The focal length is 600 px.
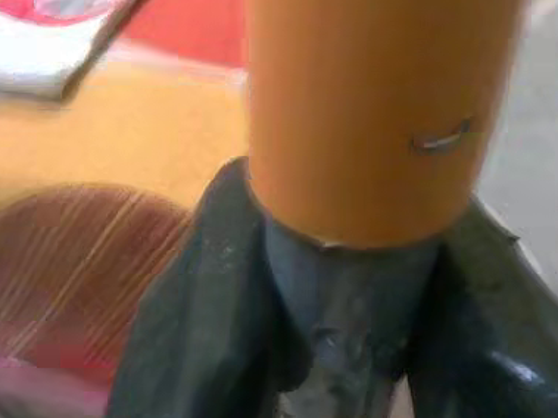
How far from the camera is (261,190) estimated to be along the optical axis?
63 millimetres

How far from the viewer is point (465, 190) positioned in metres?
0.064

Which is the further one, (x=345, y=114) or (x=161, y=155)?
(x=161, y=155)

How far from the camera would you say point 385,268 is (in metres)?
0.063

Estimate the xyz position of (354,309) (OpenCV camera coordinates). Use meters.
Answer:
(0.008, 0.011, 0.067)

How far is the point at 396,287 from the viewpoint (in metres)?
0.066

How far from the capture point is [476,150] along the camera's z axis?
6.5cm

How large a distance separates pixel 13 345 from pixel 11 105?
0.221m

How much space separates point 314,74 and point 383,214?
16mm

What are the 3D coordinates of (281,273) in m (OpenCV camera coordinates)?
(0.000, 0.007, 0.067)

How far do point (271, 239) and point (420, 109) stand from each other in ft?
0.068

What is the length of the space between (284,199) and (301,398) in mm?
33

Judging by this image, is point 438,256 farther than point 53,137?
No

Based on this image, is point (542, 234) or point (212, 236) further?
point (542, 234)

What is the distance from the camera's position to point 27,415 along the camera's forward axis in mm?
737

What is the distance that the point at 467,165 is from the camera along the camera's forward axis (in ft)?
0.211

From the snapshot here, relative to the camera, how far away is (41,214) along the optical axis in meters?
0.429

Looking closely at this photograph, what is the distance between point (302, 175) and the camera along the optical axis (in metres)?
0.062

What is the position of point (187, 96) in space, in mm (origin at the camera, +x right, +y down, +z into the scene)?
(-71, -88, 463)

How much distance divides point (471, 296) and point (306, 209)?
0.81 inches

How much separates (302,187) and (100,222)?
15.07 inches
